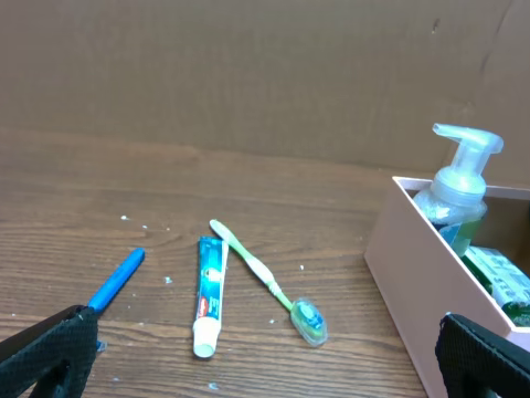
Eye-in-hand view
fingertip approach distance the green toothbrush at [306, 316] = 6 inches
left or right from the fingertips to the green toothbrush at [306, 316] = Right
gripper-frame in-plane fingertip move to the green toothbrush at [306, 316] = Right: 1 inch, then down: 6 inches
